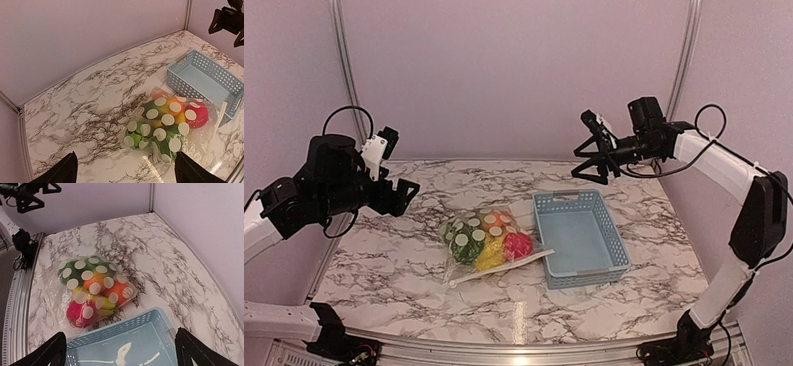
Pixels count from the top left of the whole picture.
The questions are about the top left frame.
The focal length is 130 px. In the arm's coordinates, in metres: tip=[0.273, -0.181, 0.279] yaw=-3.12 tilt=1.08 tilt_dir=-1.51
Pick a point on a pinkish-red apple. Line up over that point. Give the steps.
Pinkish-red apple: pixel (198, 114)
Going straight down, the gripper lands at: (134, 173)
Gap right in the picture ≈ 0.161 m
Gap up in the picture ≈ 0.110 m
Picture right, in the arm's axes = (cos(yaw), sin(yaw)) = (cos(-3.12), sin(-3.12)) = (-1.000, -0.022)
Picture up, in the arm's axes = (-sin(yaw), cos(yaw)) = (0.022, -1.000)
Move = gap right × picture right + gap up × picture up = 0.161 × (-1.000, -0.022) + 0.110 × (0.022, -1.000) = (-0.159, -0.114) m
Goal = tip + move = (0.273, -0.181) + (-0.159, -0.114) = (0.114, -0.295) m
Distance to move = √((-0.159)² + (-0.114)²) = 0.196 m
Lined up before moving (within 0.02 m)? 0.196 ≥ 0.02, so no
